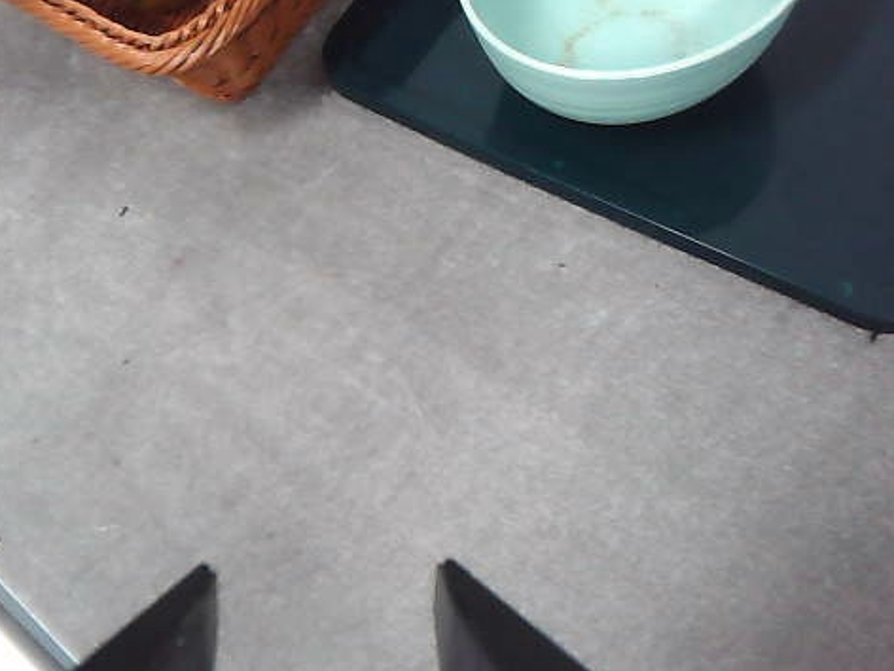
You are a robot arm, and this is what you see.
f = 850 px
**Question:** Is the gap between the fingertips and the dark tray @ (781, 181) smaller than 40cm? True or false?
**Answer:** true

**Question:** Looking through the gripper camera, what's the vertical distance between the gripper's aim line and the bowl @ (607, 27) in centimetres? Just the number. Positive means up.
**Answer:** 8.2

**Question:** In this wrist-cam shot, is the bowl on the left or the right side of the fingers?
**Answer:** right

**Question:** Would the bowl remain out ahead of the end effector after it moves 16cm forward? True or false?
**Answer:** true

